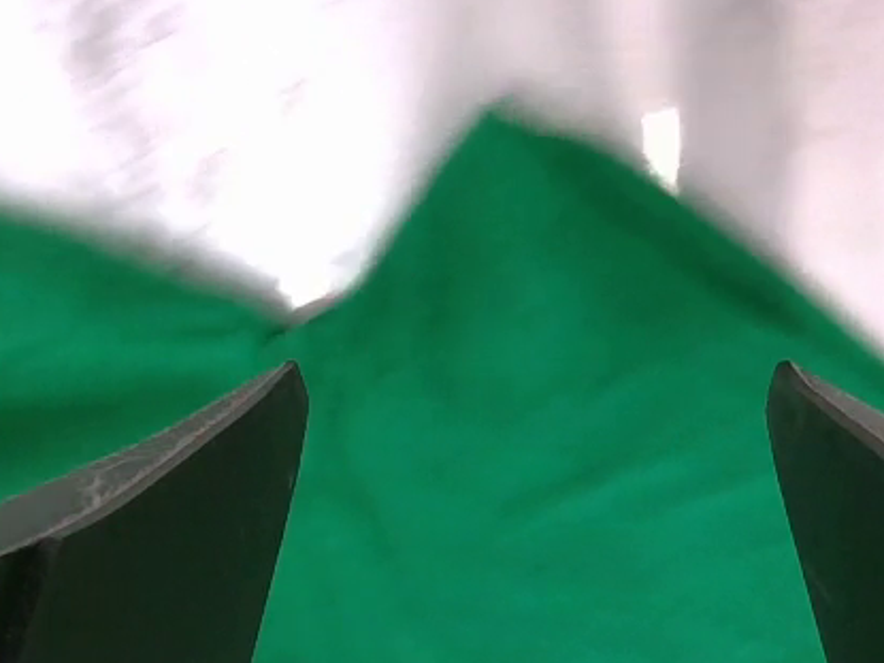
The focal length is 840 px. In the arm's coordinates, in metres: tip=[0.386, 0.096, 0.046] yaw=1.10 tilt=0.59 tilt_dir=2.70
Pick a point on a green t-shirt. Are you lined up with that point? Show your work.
Green t-shirt: pixel (548, 531)
Spot straight below the gripper: (537, 330)
Error right in the picture ~ 0.002 m
Error up in the picture ~ -0.052 m
Picture right, in the arm's axes = (cos(yaw), sin(yaw)) = (cos(1.10), sin(1.10)) = (0.454, 0.891)
Picture up, in the arm's axes = (-sin(yaw), cos(yaw)) = (-0.891, 0.454)
Move = error right * picture right + error up * picture up = 0.002 * (0.454, 0.891) + (-0.052) * (-0.891, 0.454) = (0.047, -0.022) m
Target = tip + move = (0.386, 0.096) + (0.047, -0.022) = (0.433, 0.074) m
Length of the move = sqrt(0.047**2 + (-0.022)**2) = 0.052 m
Lined up (within 0.02 m)? 0.052 >= 0.02, so no
